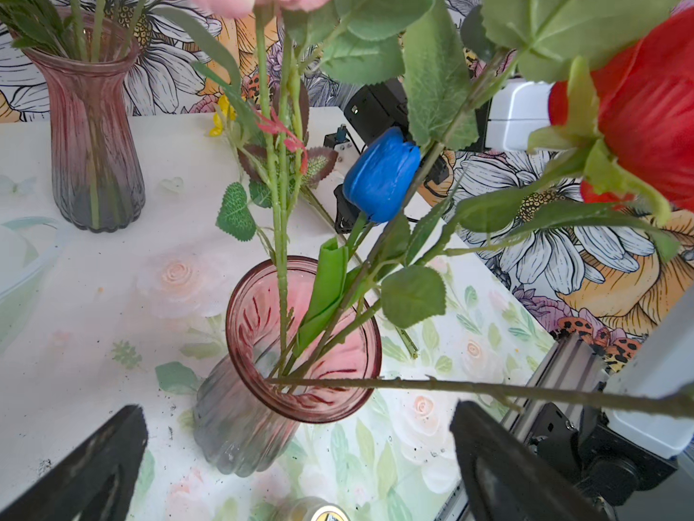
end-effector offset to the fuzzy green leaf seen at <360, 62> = right: 2.6 centimeters, then up: 9.1 centimeters, then forward: 10.0 centimeters
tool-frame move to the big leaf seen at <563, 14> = right: 10.2 centimeters, then up: 10.7 centimeters, then forward: 8.6 centimeters
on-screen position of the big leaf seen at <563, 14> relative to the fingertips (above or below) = above
